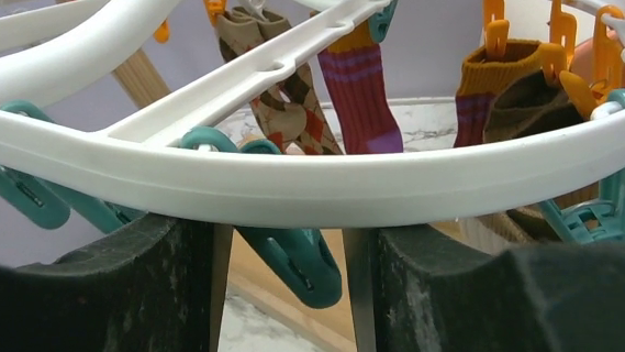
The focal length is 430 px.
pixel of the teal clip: x=298, y=254
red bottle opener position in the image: not in frame
